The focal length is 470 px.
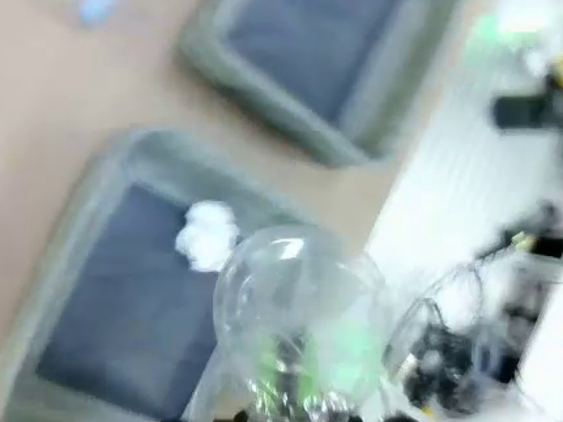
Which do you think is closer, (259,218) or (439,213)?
(259,218)

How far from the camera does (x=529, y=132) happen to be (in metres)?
0.824

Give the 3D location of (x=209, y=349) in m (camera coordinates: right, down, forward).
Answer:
(-0.073, 0.140, 0.464)

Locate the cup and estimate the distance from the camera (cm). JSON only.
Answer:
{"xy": [294, 307], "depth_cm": 12.0}

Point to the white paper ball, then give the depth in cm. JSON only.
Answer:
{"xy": [207, 235], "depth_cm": 42.1}

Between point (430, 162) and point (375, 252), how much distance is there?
182 mm

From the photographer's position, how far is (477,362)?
844 millimetres

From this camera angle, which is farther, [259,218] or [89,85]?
[259,218]

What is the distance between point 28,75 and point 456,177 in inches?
27.37

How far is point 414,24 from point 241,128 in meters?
0.258

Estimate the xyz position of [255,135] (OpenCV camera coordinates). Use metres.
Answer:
(-0.026, -0.076, 0.467)

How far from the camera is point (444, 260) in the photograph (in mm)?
816

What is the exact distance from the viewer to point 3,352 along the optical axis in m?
0.370

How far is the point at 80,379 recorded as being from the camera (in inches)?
15.81

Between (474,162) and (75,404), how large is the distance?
0.753 m

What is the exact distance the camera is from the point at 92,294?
1.320 ft

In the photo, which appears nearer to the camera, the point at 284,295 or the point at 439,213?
the point at 284,295

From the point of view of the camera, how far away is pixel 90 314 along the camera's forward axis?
0.402 meters

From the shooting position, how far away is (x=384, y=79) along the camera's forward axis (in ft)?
1.718
